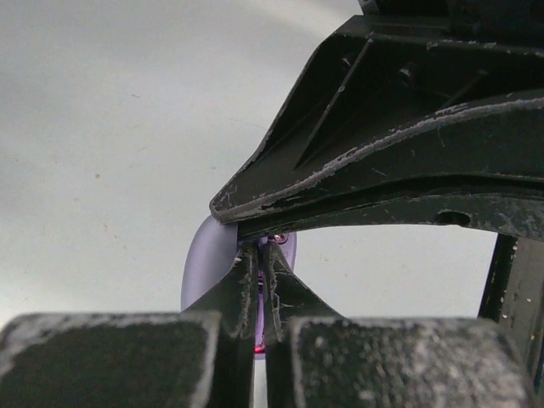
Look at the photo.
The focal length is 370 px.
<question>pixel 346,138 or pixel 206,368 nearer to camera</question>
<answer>Pixel 206,368</answer>
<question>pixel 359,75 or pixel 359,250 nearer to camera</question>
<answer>Pixel 359,75</answer>
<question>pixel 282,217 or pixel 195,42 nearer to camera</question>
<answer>Pixel 282,217</answer>
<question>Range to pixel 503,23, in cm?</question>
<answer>7.7cm</answer>
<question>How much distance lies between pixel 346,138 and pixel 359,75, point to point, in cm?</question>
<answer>2.1cm</answer>
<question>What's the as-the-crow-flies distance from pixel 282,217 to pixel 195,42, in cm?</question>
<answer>40.0cm</answer>
